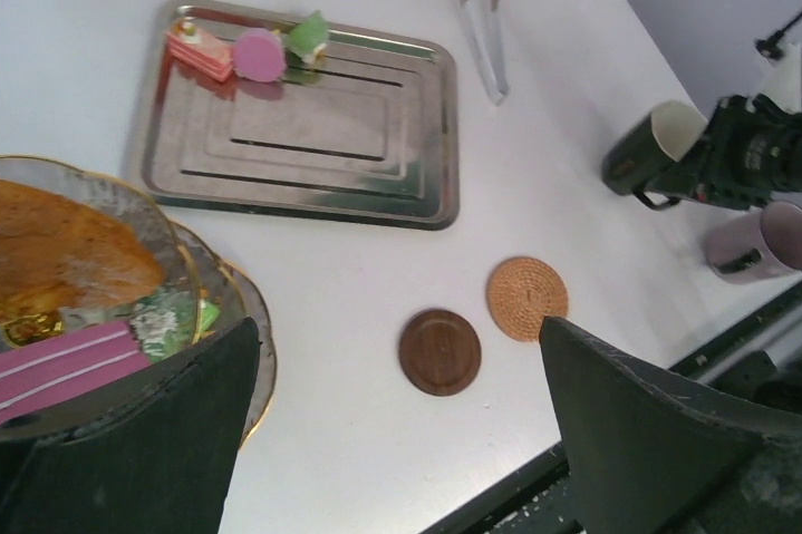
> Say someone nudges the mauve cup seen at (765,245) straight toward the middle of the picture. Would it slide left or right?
Left
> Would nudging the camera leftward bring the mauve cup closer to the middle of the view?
No
